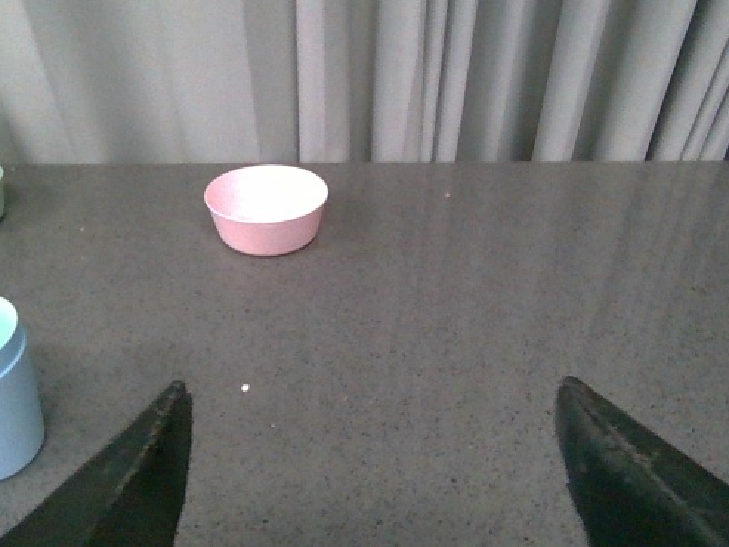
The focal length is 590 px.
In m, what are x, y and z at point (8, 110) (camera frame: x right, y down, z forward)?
(-0.437, -0.201, 0.685)

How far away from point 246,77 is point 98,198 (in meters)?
0.22

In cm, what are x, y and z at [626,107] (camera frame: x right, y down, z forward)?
(31.7, -20.3, 73.3)

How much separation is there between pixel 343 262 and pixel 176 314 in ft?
0.53

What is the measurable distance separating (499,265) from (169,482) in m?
0.50

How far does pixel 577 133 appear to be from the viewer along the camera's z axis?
2.465 ft

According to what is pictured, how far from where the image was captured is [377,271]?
1.789ft

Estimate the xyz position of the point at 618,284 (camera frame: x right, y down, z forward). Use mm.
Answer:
(228, 10, 545)

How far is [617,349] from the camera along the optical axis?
469 mm

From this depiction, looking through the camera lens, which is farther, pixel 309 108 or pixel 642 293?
pixel 309 108

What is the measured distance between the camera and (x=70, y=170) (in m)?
0.70

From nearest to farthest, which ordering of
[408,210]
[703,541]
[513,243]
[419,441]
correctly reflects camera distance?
[703,541], [419,441], [513,243], [408,210]

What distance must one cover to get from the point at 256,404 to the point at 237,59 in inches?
16.66

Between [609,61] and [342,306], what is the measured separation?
18.60 inches

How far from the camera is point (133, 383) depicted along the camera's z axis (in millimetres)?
414

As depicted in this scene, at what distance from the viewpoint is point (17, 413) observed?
32.6 centimetres

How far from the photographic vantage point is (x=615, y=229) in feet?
2.05

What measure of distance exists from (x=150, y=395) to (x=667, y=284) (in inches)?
17.83

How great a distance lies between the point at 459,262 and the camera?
56.3 cm

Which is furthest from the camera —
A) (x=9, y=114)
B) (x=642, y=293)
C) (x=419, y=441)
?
(x=9, y=114)

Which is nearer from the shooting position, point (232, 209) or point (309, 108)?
point (232, 209)

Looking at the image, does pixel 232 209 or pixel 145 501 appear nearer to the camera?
pixel 145 501

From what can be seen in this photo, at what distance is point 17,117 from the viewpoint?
688mm
